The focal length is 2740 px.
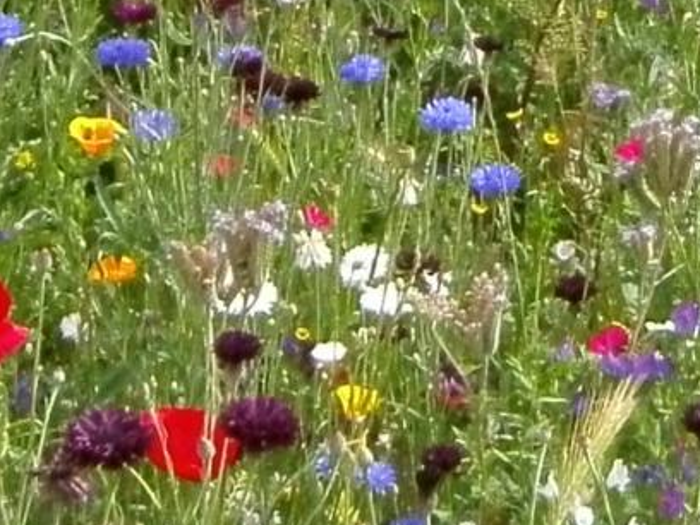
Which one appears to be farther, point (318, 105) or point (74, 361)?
point (318, 105)

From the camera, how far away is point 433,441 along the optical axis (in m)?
2.25

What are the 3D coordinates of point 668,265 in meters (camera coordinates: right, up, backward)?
(0.30, 0.00, -2.65)

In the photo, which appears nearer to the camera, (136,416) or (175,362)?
(136,416)

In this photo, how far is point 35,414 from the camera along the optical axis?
2.30m

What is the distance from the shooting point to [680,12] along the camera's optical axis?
3.44 metres

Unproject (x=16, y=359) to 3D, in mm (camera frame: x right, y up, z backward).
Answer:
(-301, -88, -2462)

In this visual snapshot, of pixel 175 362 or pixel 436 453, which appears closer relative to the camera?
pixel 436 453

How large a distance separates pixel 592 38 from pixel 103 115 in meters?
0.56

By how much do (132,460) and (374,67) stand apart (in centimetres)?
109

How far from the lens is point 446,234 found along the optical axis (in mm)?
2665

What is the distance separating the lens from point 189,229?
7.97ft

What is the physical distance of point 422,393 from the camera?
7.63 feet

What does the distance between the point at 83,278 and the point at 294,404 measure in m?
0.43

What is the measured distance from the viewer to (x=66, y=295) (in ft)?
8.64

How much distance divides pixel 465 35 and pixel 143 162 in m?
0.68

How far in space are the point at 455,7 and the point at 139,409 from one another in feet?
3.27

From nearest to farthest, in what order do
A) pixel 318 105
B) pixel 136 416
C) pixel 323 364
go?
pixel 136 416 → pixel 323 364 → pixel 318 105

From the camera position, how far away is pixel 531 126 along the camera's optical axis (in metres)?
3.12

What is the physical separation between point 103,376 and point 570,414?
41 cm

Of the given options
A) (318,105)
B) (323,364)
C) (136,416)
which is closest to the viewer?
(136,416)

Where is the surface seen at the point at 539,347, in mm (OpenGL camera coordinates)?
(167, -75, -2464)

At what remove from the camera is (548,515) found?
202 cm
